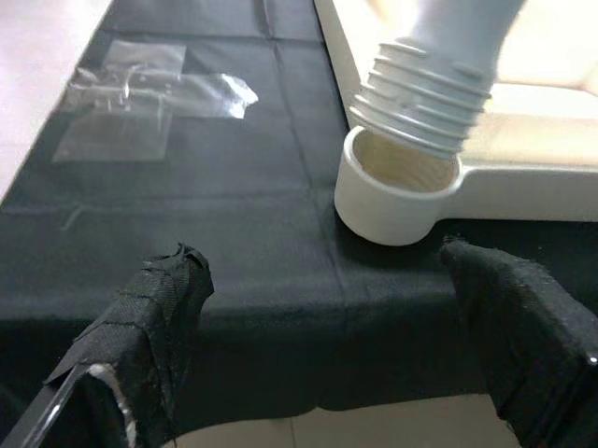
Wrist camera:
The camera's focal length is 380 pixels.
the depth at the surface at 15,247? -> 19.0 cm
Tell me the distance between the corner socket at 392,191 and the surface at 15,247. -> 18.8 cm
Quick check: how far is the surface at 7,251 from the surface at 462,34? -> 23.5 cm
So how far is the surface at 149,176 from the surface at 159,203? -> 2.4 cm
